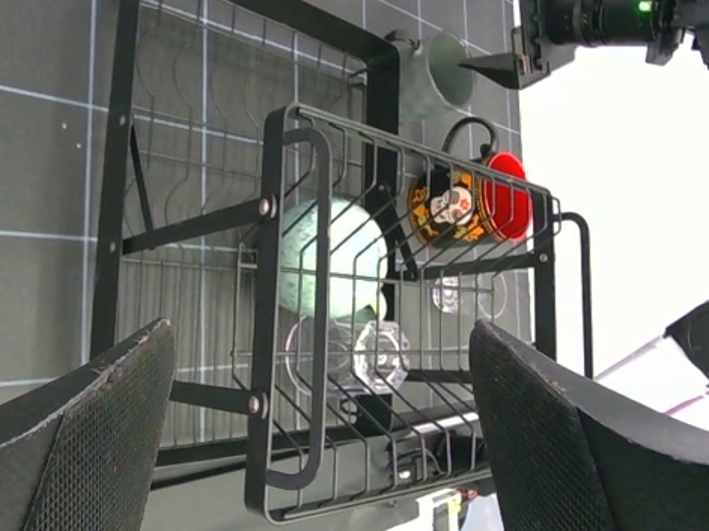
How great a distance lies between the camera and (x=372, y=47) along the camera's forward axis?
2.073 feet

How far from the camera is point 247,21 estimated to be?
0.582 meters

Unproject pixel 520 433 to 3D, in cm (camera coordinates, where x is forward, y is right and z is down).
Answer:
(11.2, 3.1, 3.2)

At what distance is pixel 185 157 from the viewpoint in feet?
1.719

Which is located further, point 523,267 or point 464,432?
point 464,432

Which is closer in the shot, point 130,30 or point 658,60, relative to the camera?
point 130,30

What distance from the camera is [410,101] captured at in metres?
0.678

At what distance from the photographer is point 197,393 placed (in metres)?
0.319

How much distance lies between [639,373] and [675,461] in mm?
518

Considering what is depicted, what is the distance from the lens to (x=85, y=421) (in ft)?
0.300

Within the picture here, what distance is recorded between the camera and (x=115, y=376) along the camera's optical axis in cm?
10.5

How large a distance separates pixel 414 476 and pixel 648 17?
1.693 feet

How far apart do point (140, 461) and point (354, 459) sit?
1.791 ft

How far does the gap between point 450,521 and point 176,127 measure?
1.859 ft

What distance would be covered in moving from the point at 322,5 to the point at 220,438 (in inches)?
18.63

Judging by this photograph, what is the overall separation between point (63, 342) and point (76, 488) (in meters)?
0.397

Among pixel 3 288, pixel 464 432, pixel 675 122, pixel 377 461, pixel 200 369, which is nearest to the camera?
pixel 3 288

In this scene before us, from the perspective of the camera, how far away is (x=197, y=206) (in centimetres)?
52.9

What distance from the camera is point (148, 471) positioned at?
0.124 m

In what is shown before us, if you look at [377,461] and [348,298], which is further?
[377,461]

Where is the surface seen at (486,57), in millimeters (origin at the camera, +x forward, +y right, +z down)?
(606, 135, -213)

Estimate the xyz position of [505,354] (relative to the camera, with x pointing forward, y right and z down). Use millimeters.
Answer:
(122, 31, 18)

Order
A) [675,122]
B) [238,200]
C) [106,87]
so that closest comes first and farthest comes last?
[106,87] → [238,200] → [675,122]
